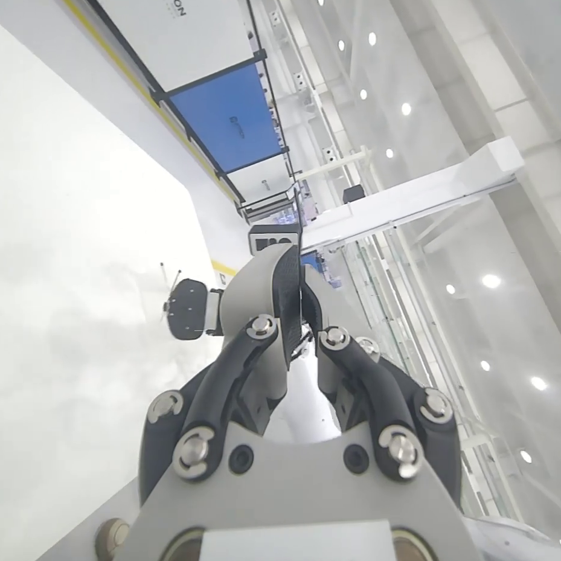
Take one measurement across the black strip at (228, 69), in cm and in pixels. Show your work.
Physical size ≈ 86.4 cm
Edges: (170, 96), (265, 53)
Apparent size = √((265 − 170)² + (96 − 53)²) = 104 px
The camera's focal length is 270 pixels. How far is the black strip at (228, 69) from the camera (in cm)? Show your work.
Distance from the camera = focal length × physical size ÷ apparent size = 270 × 86.4 ÷ 104 = 224.3 cm
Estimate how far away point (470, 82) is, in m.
2.514
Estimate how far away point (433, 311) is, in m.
4.721
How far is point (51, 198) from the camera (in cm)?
33.5
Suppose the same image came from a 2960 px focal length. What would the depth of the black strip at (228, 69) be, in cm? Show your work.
Distance from the camera = focal length × physical size ÷ apparent size = 2960 × 86.4 ÷ 104 = 2459.1 cm
